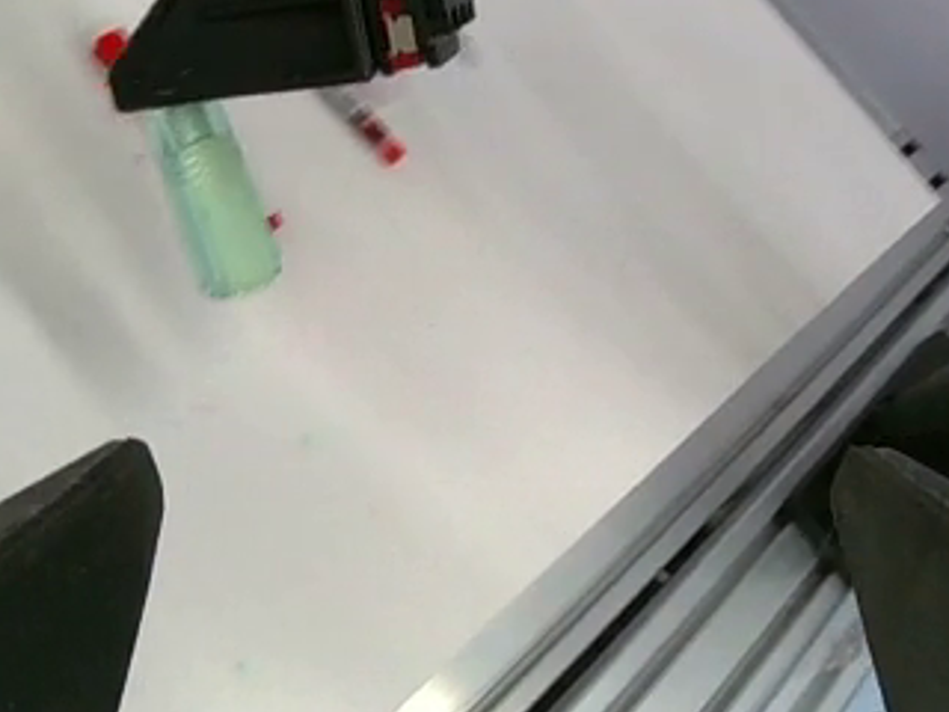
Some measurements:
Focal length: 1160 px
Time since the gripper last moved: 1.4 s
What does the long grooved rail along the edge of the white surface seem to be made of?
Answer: It seems to be made of metal, probably aluminium.
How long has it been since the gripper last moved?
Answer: It has been 1.4 seconds since the gripper last moved.
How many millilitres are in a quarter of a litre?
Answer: 250 millilitres
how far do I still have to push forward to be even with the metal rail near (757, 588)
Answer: about 16.6 cm
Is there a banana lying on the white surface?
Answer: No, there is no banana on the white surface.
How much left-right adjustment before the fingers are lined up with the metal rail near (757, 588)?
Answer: right: 10.5 cm
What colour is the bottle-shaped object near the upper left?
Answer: It is pale green.
